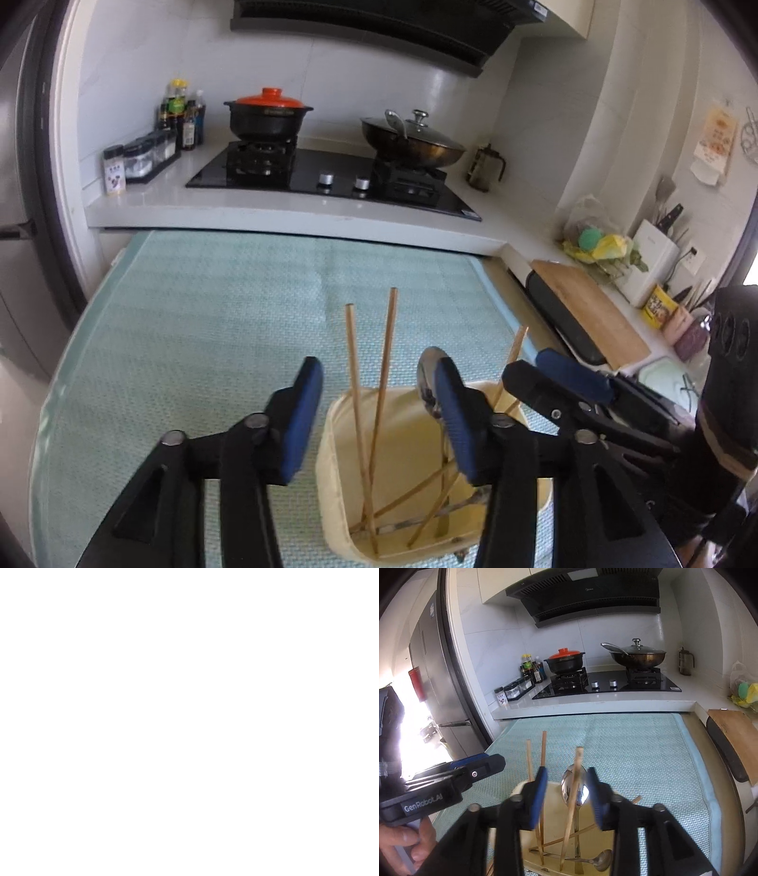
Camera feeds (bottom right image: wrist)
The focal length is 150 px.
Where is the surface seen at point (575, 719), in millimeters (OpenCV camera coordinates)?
(35, -48, 578)

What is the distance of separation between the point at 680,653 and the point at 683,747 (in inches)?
30.62

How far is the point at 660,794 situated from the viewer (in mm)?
247

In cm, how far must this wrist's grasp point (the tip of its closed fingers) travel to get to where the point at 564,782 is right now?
7.3

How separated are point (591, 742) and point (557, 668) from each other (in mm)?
510

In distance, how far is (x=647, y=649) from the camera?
55.3cm

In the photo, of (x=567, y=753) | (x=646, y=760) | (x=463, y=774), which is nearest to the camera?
(x=463, y=774)

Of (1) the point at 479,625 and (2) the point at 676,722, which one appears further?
(1) the point at 479,625

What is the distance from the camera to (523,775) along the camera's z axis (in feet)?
1.287

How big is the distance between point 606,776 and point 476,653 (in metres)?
0.856

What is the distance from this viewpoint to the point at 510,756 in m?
0.479

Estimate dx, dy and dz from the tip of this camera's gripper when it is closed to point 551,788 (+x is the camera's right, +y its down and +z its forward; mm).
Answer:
(-23, 47, 73)

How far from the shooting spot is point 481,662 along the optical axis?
658 millimetres

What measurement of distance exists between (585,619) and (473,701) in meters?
0.900

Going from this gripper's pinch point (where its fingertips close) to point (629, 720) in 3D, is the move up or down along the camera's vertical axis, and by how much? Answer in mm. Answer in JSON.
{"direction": "up", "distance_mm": 80}

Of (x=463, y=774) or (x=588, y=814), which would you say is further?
(x=588, y=814)

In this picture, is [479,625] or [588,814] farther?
[479,625]

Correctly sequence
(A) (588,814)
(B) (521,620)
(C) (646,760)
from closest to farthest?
(A) (588,814) < (C) (646,760) < (B) (521,620)

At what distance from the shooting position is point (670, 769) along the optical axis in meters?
0.287

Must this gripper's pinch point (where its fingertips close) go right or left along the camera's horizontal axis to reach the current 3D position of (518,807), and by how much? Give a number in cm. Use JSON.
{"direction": "left", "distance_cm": 2.8}

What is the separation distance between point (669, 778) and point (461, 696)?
1.000 m

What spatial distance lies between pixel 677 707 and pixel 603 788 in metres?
0.559

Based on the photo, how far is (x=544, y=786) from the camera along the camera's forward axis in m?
0.099

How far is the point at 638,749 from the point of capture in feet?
1.225

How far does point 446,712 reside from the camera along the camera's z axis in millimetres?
860

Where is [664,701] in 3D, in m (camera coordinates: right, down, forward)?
(0.376, -0.115, 0.454)

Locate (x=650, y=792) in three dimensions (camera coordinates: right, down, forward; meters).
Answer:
(0.184, 0.133, 0.261)
